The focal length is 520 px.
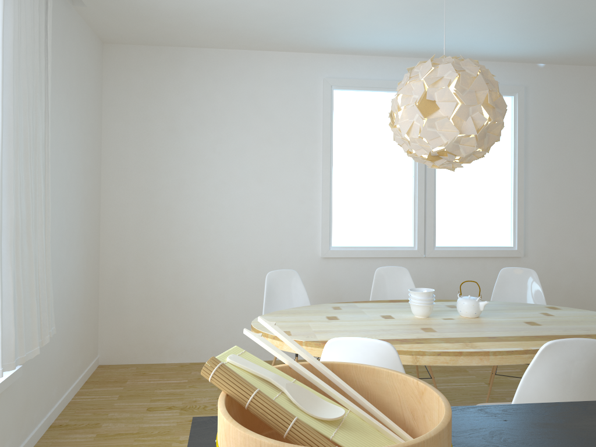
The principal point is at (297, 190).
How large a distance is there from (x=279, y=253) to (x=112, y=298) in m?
1.45

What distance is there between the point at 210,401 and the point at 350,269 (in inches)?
65.4

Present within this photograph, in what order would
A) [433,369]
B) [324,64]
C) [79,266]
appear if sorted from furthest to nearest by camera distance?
1. [324,64]
2. [433,369]
3. [79,266]

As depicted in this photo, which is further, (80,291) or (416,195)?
(416,195)

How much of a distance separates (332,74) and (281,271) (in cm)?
190

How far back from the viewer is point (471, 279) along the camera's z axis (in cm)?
472

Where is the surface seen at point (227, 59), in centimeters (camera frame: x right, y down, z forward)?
(-61, -115, 447)

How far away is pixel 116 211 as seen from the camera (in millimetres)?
4339

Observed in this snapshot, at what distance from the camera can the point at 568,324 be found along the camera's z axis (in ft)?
9.44

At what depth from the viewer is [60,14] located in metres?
3.27

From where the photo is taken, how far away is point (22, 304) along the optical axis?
243 cm

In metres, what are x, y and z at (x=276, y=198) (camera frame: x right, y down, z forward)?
(-0.19, 0.06, 4.51)

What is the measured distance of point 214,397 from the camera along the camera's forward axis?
3635 millimetres

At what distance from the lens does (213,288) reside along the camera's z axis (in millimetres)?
4434

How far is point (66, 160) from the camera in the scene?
3.42 metres

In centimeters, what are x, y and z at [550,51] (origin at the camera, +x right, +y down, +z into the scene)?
(218, -120, 443)

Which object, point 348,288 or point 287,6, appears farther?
point 348,288

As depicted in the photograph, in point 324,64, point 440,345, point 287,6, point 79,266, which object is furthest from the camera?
point 324,64

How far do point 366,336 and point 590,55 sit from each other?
3.53 metres

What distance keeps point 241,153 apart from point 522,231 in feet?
8.75

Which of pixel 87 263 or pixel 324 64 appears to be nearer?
pixel 87 263

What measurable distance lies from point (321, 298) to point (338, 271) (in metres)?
0.28

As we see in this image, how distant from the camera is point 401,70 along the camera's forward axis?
15.3 ft
